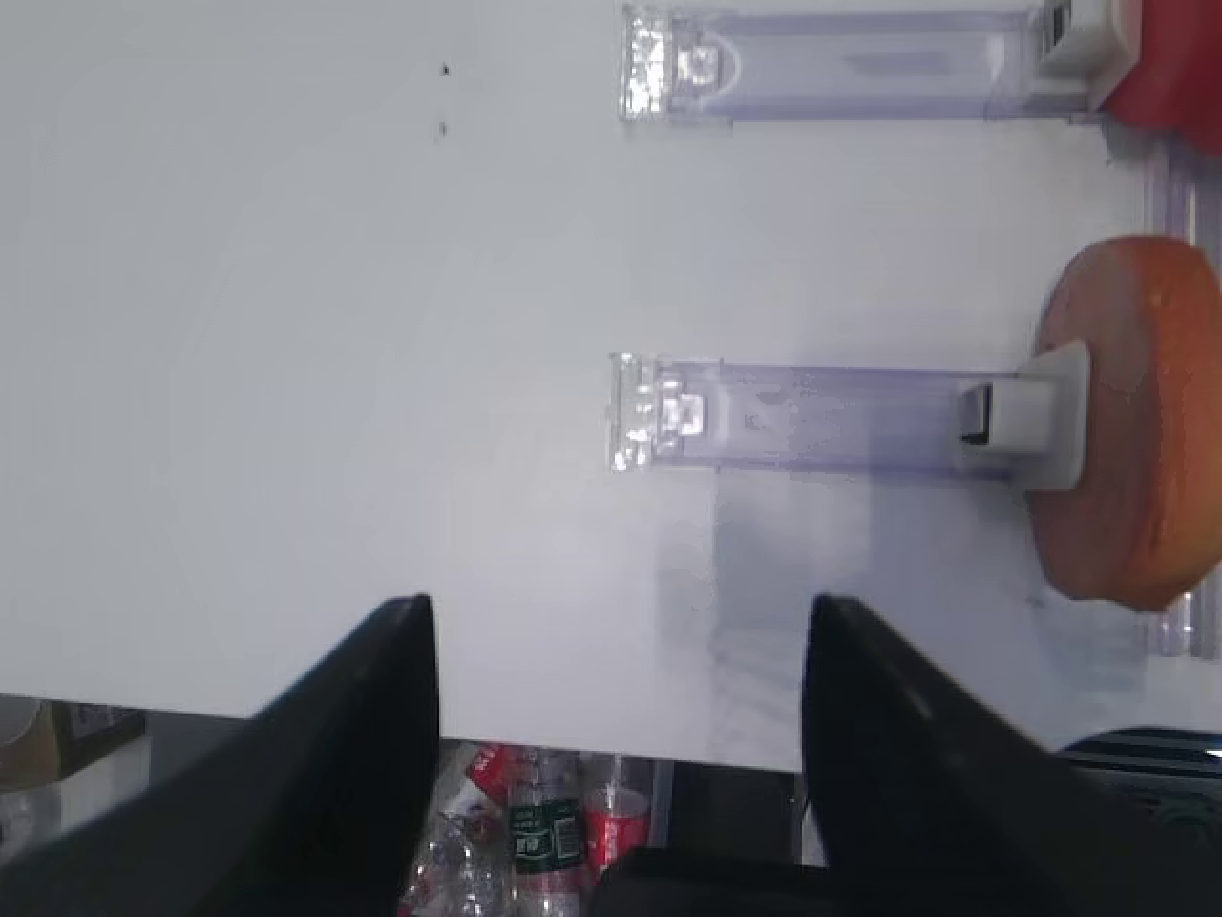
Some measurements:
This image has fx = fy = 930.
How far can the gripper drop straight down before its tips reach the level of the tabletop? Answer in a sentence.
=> The tips are 0.184 meters up.
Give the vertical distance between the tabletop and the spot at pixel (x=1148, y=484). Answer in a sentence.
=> Its height is 0.093 meters.
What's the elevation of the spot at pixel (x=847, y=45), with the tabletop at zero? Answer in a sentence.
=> It's 0.000 meters up.
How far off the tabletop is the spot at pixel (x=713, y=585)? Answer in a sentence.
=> Its height is 0.000 meters.
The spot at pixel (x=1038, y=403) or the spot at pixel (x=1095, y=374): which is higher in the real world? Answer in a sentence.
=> The spot at pixel (x=1095, y=374) is higher.
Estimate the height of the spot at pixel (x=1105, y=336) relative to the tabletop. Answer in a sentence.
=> Its height is 0.070 meters.
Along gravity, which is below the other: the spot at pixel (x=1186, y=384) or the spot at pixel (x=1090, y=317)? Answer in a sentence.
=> It's the spot at pixel (x=1090, y=317).
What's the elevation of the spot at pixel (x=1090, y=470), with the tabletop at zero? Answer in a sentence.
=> Its height is 0.064 meters.
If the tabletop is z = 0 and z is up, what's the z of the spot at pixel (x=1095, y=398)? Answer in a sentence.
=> It's 0.065 meters up.
